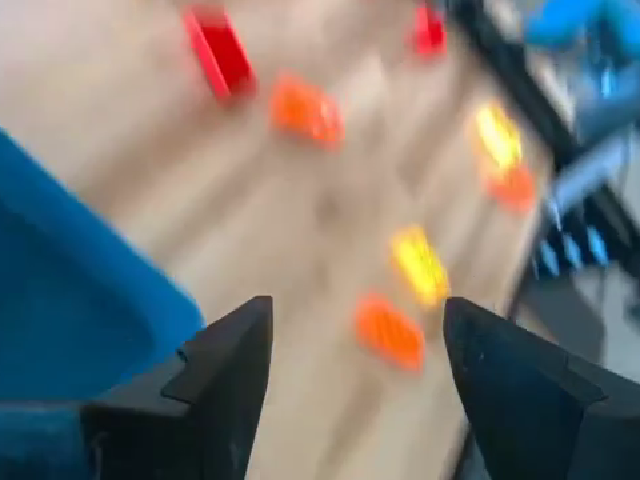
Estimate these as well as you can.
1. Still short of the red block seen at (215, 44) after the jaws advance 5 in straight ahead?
yes
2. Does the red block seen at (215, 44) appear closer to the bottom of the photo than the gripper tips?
no
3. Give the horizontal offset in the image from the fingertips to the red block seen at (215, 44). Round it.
left 4 in
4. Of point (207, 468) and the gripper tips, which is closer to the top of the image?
the gripper tips
